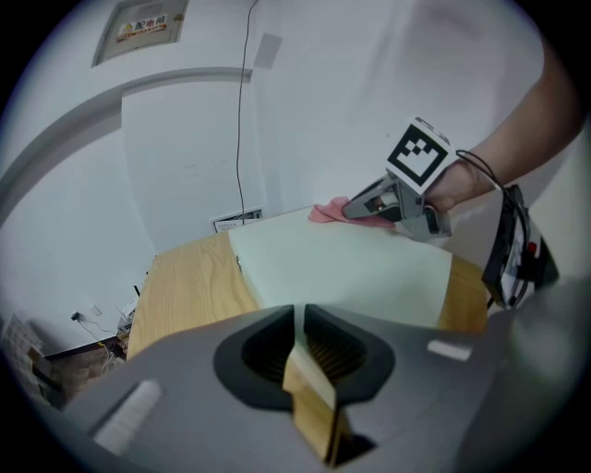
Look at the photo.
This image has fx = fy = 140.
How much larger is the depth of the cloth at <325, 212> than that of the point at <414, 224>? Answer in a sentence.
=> Depth-wise, the cloth at <325, 212> exceeds the point at <414, 224> by 0.103 m.
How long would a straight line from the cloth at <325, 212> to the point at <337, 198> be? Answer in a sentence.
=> Between the cloth at <325, 212> and the point at <337, 198>, the distance is 0.039 m.
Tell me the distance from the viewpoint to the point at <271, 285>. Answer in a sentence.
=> The z-distance from the camera to the point at <271, 285> is 0.144 m.
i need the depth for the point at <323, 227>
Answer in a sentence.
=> From where the picture was taken, the point at <323, 227> is about 0.252 m away.
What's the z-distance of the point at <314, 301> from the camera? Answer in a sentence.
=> The range from the camera to the point at <314, 301> is 0.129 m.
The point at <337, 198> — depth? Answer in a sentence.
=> In this image, the depth of the point at <337, 198> is roughly 0.268 m.
